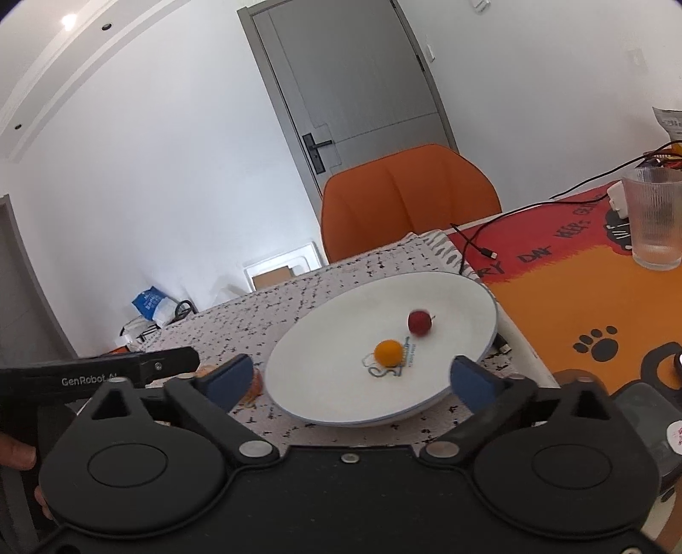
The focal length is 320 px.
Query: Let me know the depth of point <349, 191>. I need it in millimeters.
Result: ~816 mm
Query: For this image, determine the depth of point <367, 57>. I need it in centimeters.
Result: ~145.3 cm
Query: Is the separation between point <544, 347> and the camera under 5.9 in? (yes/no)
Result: no
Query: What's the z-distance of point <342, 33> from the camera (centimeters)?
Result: ~139.3 cm
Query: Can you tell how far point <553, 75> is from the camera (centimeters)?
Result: ~59.2 cm
